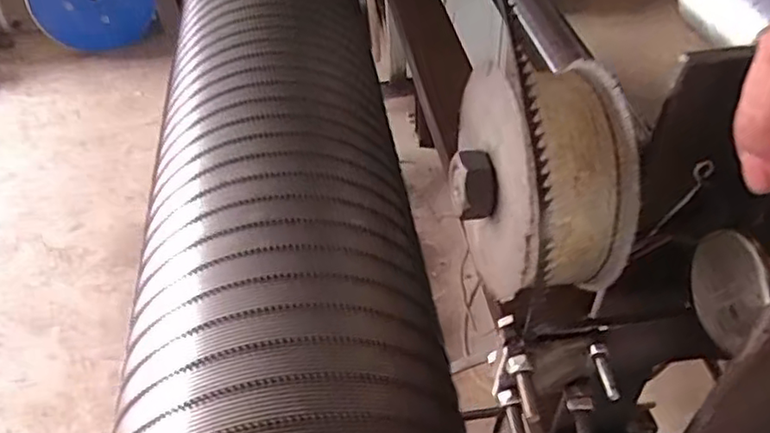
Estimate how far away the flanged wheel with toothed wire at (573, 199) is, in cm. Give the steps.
Edge pixels: (499, 68), (499, 301)
Real size ≈ 8.5 cm
Size in the image = 301 - 68 = 233 px
Focal length ≈ 640 px
Distance = focal length × real size / size in the image = 640 × 8.5 / 233 = 23.3 cm
